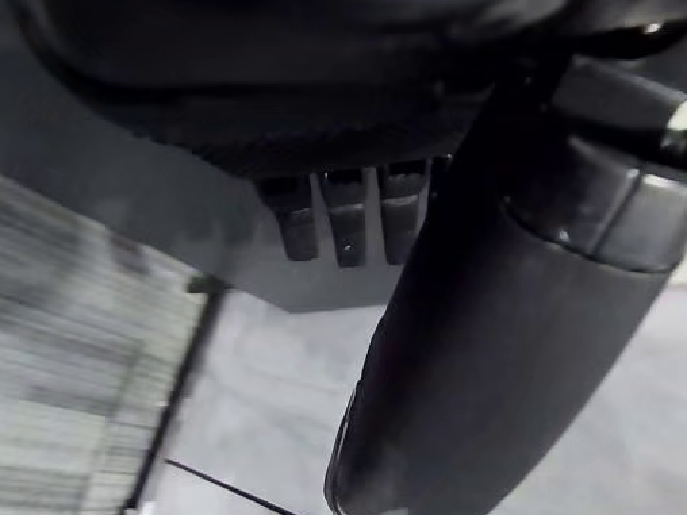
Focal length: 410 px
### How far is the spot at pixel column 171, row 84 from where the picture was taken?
5.6 centimetres

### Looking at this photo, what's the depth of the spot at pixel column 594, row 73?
4.1 centimetres

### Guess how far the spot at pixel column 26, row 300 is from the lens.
61.9 centimetres

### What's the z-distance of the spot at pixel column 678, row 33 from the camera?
4.1 centimetres

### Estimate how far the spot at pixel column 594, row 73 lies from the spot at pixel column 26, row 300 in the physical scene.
74.9 centimetres

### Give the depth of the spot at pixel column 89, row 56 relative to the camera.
5.4 centimetres

